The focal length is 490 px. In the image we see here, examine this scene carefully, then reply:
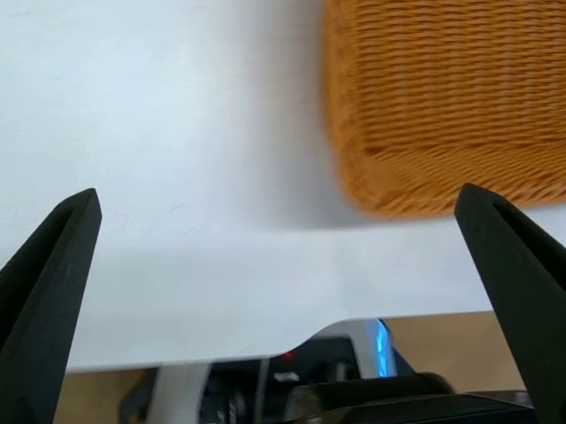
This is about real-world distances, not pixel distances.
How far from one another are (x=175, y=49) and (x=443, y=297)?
11.37 inches

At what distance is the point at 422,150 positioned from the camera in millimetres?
379

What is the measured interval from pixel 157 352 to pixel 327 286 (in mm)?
139

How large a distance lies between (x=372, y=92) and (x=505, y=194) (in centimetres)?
11.7

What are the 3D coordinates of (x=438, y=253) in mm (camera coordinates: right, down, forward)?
(127, 35, 408)

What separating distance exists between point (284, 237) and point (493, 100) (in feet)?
0.644

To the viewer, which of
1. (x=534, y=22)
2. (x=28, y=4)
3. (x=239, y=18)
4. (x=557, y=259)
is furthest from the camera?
(x=534, y=22)

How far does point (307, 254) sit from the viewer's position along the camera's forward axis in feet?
1.231

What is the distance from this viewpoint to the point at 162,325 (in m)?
0.346

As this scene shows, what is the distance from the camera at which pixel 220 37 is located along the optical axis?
34.5cm

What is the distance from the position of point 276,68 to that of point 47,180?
180 mm

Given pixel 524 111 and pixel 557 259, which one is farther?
pixel 524 111

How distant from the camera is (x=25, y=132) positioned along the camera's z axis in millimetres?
312

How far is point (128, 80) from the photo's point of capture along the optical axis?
0.328 m

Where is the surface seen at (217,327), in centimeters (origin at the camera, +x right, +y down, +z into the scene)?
(-5.0, 8.7, 35.9)

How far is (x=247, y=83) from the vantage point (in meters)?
0.353

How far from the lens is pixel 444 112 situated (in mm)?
381

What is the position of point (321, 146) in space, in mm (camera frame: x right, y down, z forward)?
(28, -49, 372)

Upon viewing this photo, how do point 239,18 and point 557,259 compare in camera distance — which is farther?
point 239,18

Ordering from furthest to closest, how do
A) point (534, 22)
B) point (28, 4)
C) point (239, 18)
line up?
point (534, 22)
point (239, 18)
point (28, 4)

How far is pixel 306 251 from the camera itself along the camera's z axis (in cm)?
37.5

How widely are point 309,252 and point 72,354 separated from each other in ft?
0.615
